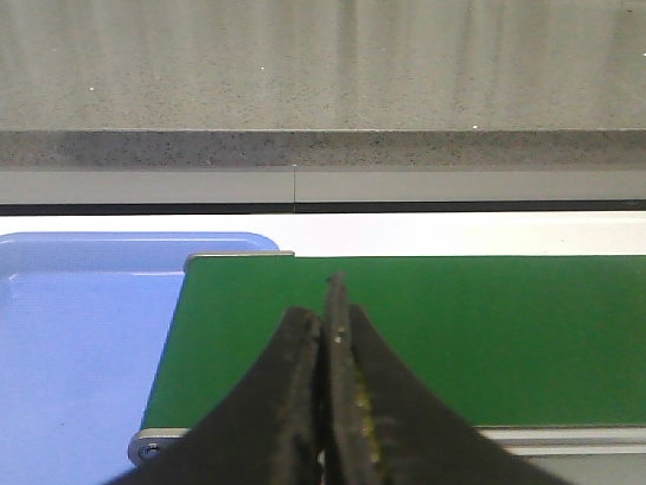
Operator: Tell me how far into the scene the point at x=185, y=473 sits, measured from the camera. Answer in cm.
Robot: 6.5 centimeters
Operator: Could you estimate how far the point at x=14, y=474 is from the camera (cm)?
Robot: 35.5 centimeters
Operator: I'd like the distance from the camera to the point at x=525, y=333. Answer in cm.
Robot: 36.2 centimeters
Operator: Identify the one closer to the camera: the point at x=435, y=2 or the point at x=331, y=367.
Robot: the point at x=331, y=367
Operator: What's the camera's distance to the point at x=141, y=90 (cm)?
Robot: 63.0 centimeters
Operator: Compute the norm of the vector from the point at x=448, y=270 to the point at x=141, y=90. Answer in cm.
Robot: 40.5 centimeters
